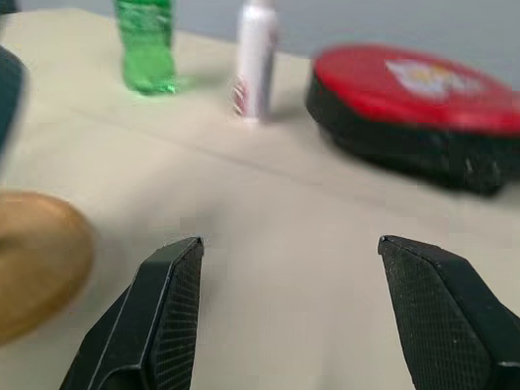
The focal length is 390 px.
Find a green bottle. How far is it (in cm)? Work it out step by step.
Position in the image: (145, 16)
Edges: (124, 45), (170, 44)
Apparent size = √((170 - 124)² + (45 - 44)²) = 46 px
Real size ≈ 5.1 cm
Distance = focal length · real size / apparent size = 390 · 5.1 / 46 = 43.2 cm
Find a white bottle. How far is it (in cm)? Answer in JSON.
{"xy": [257, 20], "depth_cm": 36.5}
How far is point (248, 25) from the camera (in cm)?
36.3
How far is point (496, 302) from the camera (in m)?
0.065
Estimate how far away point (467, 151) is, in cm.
31.0
